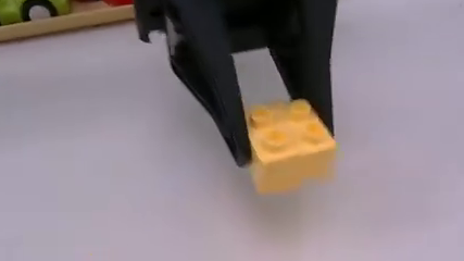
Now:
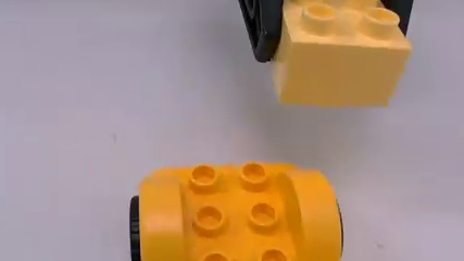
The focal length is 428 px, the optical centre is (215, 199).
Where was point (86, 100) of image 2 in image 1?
[95, 231]
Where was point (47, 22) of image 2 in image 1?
[44, 160]
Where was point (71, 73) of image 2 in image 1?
[76, 207]
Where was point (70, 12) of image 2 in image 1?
[61, 146]
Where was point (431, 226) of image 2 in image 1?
out of view
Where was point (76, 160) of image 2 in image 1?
out of view
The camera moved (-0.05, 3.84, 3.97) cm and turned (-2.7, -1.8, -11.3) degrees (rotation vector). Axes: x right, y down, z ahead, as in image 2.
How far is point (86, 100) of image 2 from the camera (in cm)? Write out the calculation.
Same point in image 1: (95, 231)
Lens distortion: small
Without the rotation = (95, 231) rotated by (2.7, 1.8, 11.3) degrees = (108, 188)
Shift in y = 188 − 100 = 88 px
Pixels from centre = 188 − 199 = -11 px
Depth = (focal length × move down − pixels from centre × move ahead) ÷ shift = (428 × 3.84 − (-11) × 3.97) ÷ 88 = (1643.52 − (-43.67)) ÷ 88 = 1687.19 ÷ 88 = 19.2 cm
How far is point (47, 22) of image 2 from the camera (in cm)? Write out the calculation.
Same point in image 1: (44, 160)
Lens distortion: small
Without the rotation = (44, 160) rotated by (2.7, 1.8, 11.3) degrees = (71, 109)
Shift in y = 109 − 22 = 87 px
Pixels from centre = 109 − 199 = -90 px
Depth = (focal length × move down − pixels from centre × move ahead) ÷ shift = (428 × 3.84 − (-90) × 3.97) ÷ 87 = (1643.52 − (-357.3)) ÷ 87 = 2000.82 ÷ 87 = 23.0 cm
